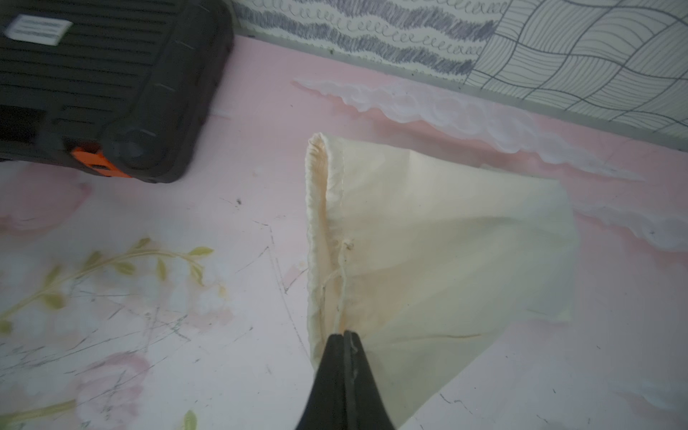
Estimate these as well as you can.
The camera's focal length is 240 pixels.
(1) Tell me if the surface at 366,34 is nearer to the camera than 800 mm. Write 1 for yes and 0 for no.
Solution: 1
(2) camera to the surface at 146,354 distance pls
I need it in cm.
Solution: 26.1
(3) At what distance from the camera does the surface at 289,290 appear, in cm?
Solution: 28.5
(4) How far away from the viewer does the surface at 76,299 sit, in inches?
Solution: 11.0
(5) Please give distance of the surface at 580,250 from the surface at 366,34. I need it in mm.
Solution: 417
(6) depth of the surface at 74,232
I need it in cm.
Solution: 30.4
